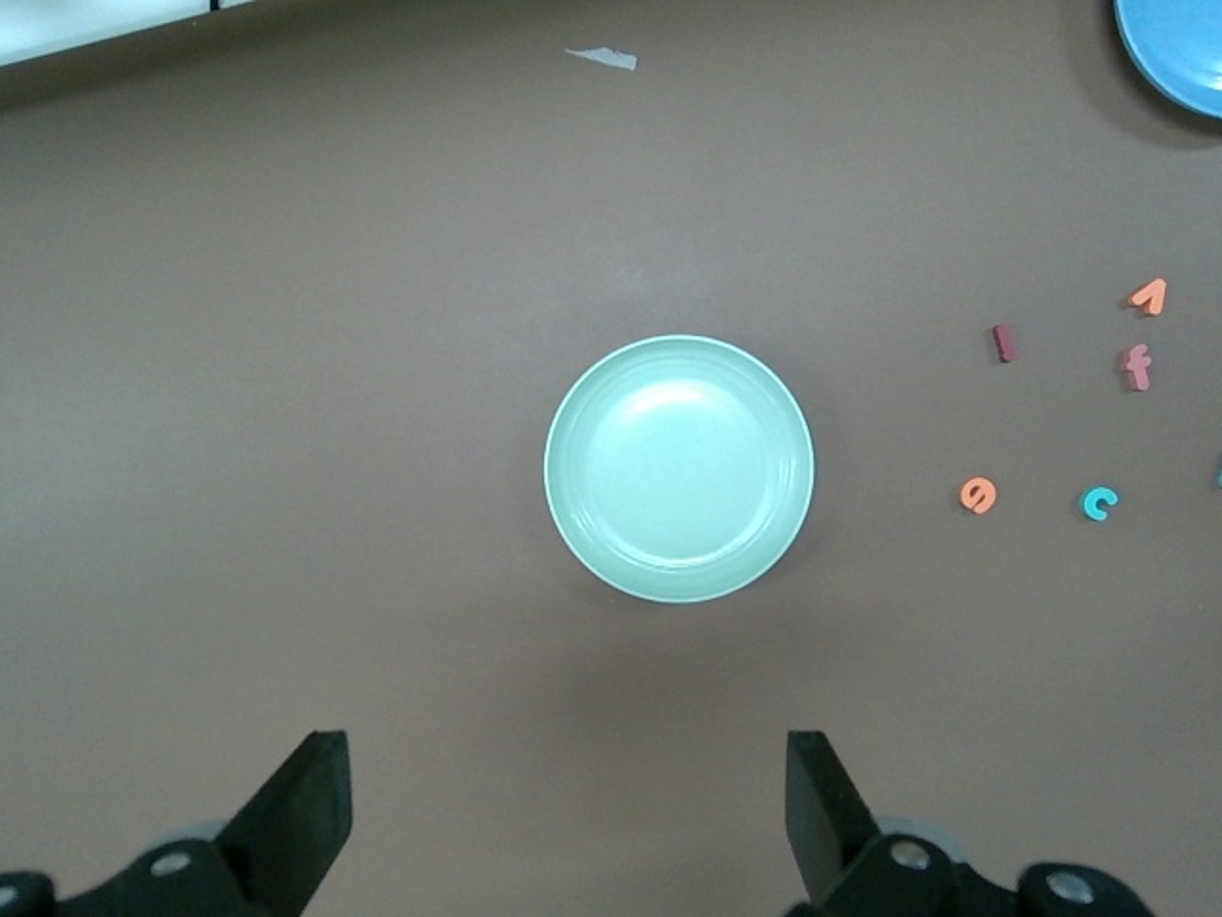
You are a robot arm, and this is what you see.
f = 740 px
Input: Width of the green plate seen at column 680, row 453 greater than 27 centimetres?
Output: nope
